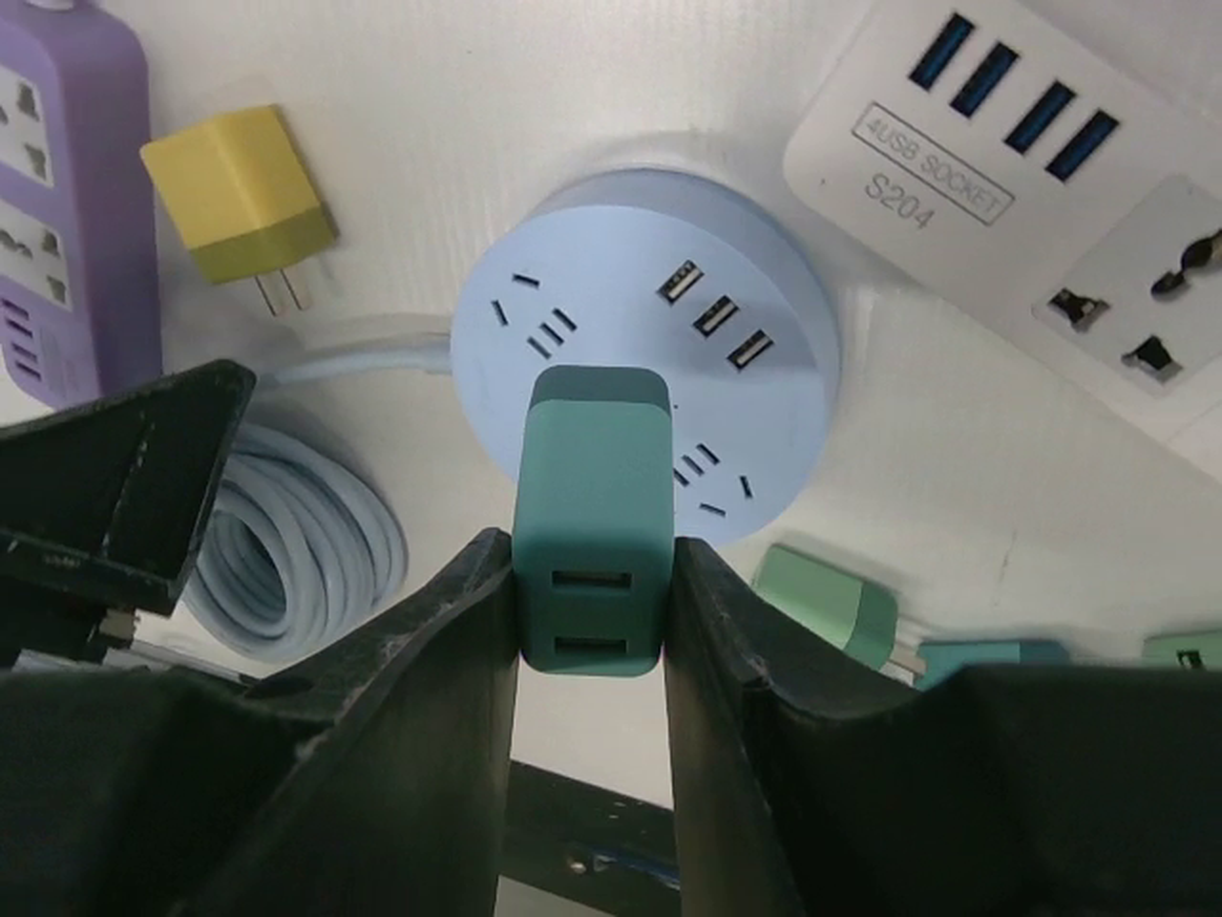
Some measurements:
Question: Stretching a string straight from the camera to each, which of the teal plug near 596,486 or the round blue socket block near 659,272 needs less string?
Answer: The teal plug

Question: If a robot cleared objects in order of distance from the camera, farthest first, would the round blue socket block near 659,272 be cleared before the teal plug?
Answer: Yes

